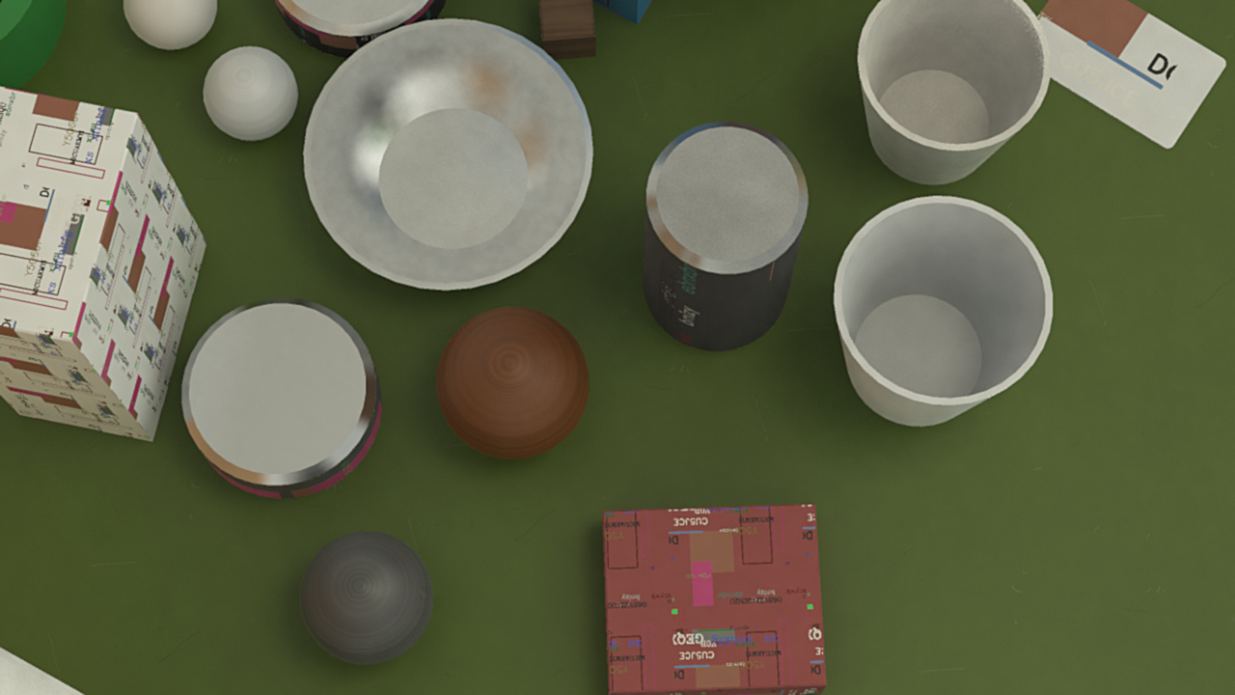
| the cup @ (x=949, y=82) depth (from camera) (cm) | 108.2 |
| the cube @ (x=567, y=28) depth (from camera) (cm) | 106.7 |
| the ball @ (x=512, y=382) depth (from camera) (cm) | 97.7 |
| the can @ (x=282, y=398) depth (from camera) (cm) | 100.7 |
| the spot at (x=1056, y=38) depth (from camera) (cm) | 109.1 |
